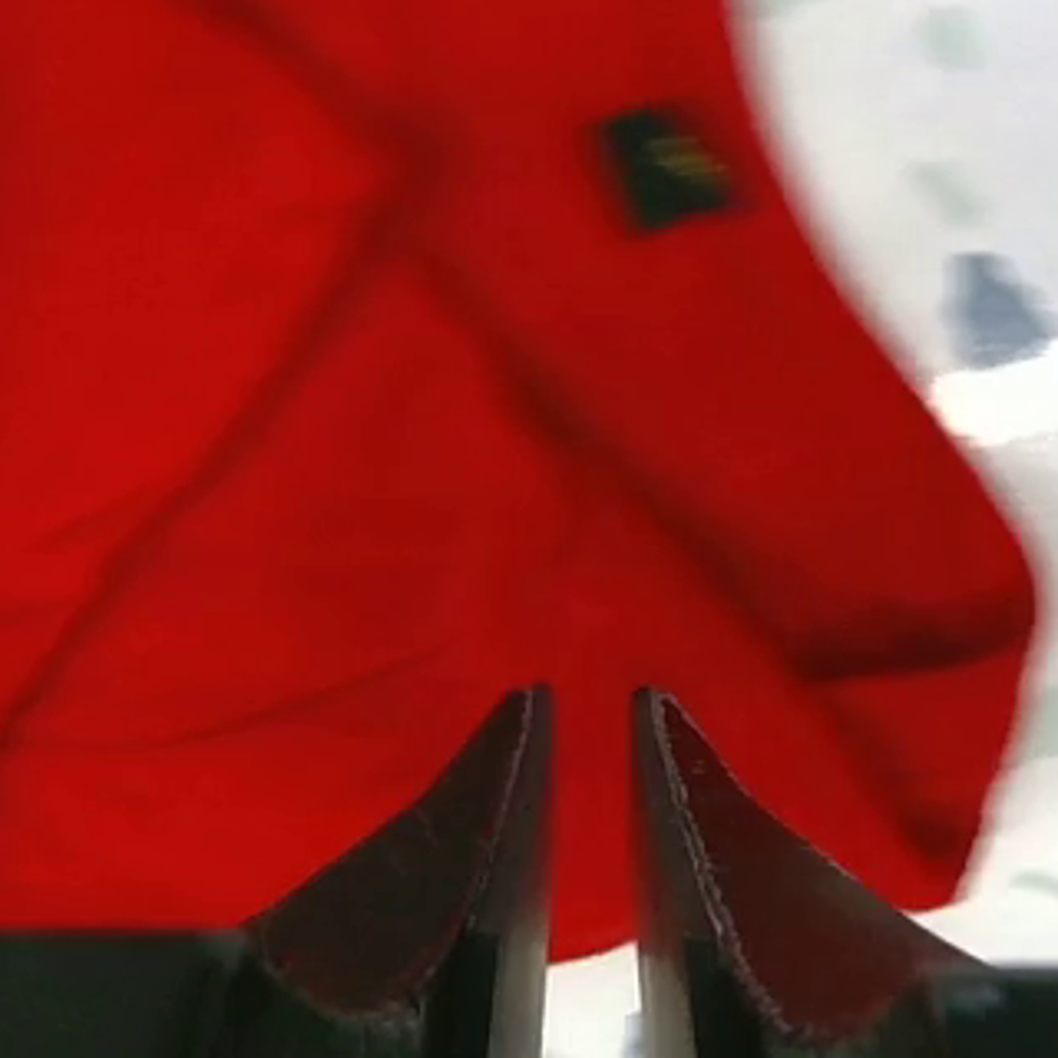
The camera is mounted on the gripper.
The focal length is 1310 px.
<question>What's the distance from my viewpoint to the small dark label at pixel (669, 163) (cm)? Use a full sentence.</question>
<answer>Along the camera's viewing axis, the small dark label at pixel (669, 163) is 17.1 cm out.</answer>
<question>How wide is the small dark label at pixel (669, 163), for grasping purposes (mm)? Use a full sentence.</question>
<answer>A grasp on the small dark label at pixel (669, 163) requires a jaw opening of about 13 mm.</answer>
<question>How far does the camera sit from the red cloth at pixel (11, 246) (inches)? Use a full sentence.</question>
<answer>Looking through the camera, the red cloth at pixel (11, 246) is about 7.3 in away.</answer>
